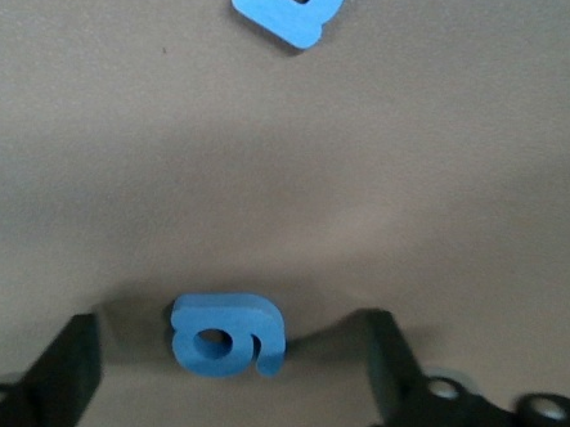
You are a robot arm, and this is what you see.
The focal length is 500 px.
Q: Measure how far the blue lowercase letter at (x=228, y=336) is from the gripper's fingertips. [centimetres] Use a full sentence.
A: The straight-line distance between the gripper tips and the blue lowercase letter at (x=228, y=336) is 1.4cm.
